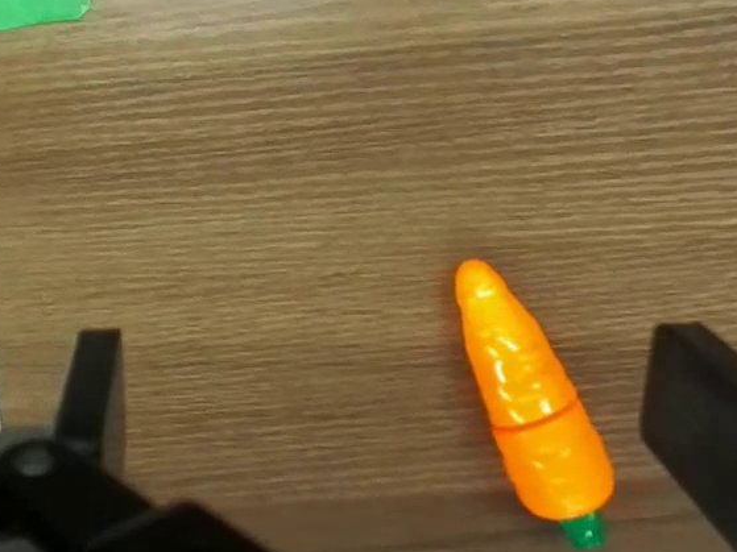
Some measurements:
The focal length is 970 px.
Input: What's the distance to the spot at 541,160 from the camera position? Answer in m.
Output: 0.370 m
Input: is the camera less than 0.8 m away from the spot at 177,171
Output: yes
Input: Under 0.3 m from the camera, the spot at 132,343?
Output: no
Input: Length of the straight line joining the spot at 56,344 and the spot at 264,160? Answer in m.
Output: 0.112 m
Input: The spot at 156,182 is how far from the camera? Answer in m.
Output: 0.365 m
